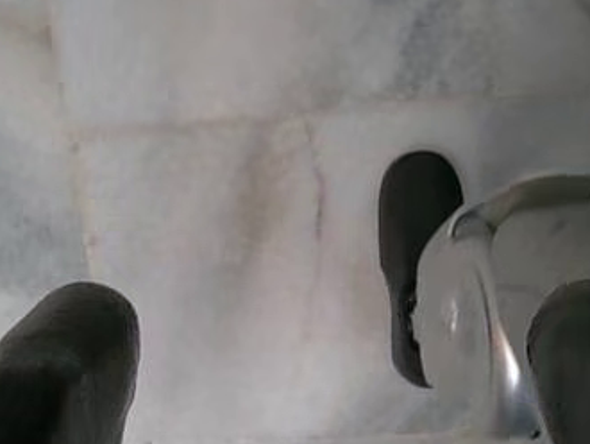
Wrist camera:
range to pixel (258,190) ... 0.60 m.
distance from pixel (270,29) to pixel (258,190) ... 0.13 m.
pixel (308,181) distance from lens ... 0.59 m.
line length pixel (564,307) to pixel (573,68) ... 0.53 m.
